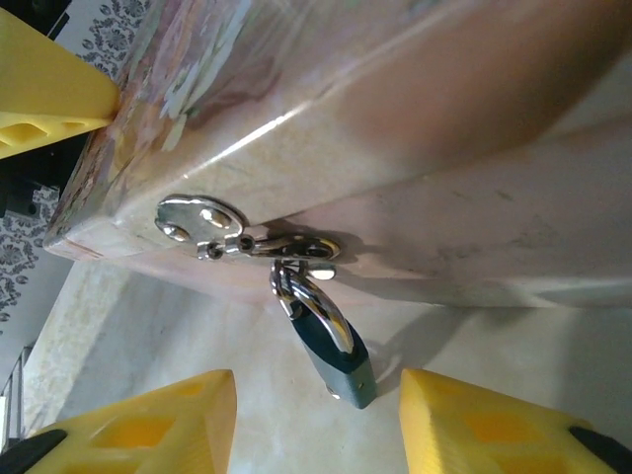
left or right: which way does the padlock near (326,336) go to reach the silvery hasp plate near (200,219)?
Left.
To reach the pink box near (375,79), does the silvery hasp plate near (200,219) need to go left or right, judging by the image?
Right.
When the pink box near (375,79) is the comparison point, does the silvery hasp plate near (200,219) sit closer to the camera or farther from it?
Farther.
Seen from the camera, does the pink box near (375,79) appear closer or farther than the padlock near (326,336)?
Closer.
in the photo, does the pink box near (375,79) have to go down or up to get to the padlock near (326,336)?
Down.
Does the padlock near (326,336) need to move down or up in the image so that it reaches the silvery hasp plate near (200,219)?
Up.
